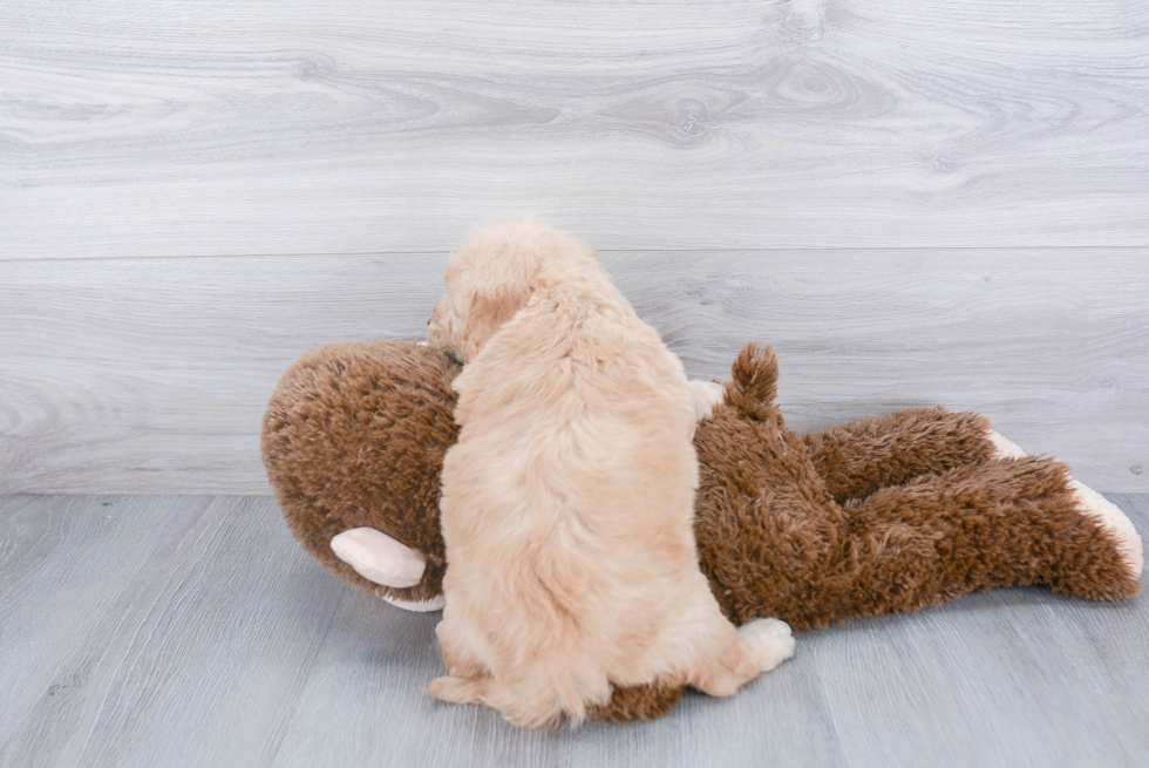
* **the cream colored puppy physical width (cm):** 15.4
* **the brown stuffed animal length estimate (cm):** 60.1
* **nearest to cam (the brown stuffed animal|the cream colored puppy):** cream colored puppy
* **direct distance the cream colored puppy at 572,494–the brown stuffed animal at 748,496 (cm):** 16.3
